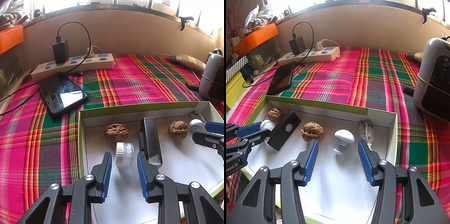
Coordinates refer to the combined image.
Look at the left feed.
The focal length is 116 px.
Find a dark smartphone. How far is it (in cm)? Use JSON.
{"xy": [63, 94], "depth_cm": 20.1}
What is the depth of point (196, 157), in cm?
15.0
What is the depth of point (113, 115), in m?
0.160
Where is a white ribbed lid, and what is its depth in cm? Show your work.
Pixel: (124, 154)
Endpoints: (124, 167), (125, 142)
Apparent size = sqrt((125 - 124)^2 + (167 - 142)^2) = 25 px
Physical size: about 2.8 cm
Depth = focal length * physical size / apparent size = 116 * 2.8 / 25 = 13.0 cm
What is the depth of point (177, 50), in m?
0.439
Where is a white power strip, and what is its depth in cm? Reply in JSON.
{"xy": [73, 65], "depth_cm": 26.1}
